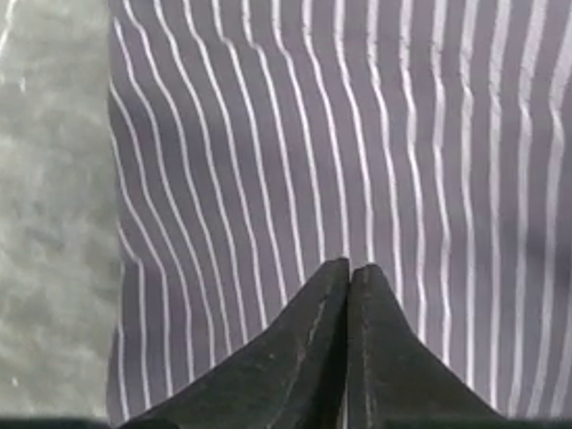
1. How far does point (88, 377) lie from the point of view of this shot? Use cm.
approx. 28.8 cm
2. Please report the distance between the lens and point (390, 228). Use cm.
approx. 19.7 cm
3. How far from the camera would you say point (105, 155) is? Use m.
approx. 0.238 m
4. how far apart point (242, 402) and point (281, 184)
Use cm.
approx. 12.7 cm
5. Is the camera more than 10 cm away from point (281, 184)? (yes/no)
yes
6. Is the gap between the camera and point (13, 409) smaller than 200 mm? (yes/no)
no
